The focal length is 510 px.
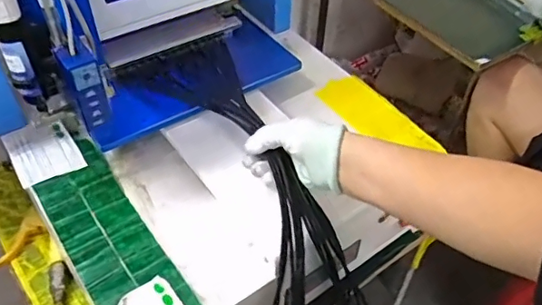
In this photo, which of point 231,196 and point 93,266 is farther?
point 231,196

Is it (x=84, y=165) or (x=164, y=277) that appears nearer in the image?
(x=164, y=277)

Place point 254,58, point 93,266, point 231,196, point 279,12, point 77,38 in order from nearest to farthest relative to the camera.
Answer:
point 77,38 → point 93,266 → point 231,196 → point 254,58 → point 279,12

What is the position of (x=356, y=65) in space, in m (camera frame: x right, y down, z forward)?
(0.239, -0.241, 1.394)

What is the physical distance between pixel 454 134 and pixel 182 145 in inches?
21.26

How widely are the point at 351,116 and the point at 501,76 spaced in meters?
0.277

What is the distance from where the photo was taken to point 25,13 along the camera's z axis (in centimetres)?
52.0

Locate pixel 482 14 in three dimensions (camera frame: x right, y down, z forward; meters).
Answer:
(0.383, -0.251, 0.884)

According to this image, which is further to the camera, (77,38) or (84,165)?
(84,165)

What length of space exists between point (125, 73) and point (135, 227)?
0.229 meters

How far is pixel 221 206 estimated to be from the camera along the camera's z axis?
598 millimetres

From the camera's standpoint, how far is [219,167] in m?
0.622

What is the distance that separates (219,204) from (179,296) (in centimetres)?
12.0

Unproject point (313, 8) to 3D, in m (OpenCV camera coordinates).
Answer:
(0.099, -0.327, 1.146)

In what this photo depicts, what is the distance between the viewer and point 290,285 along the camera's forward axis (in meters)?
0.540

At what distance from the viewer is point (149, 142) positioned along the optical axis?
0.685 m

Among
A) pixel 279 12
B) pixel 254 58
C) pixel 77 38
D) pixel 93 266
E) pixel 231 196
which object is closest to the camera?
pixel 77 38

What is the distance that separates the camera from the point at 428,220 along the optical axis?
0.427m

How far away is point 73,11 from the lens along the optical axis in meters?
0.481

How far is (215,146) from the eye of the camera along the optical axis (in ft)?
2.107

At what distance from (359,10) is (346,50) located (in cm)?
13.0

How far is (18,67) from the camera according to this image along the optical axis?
495mm

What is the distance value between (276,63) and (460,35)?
1.426 feet
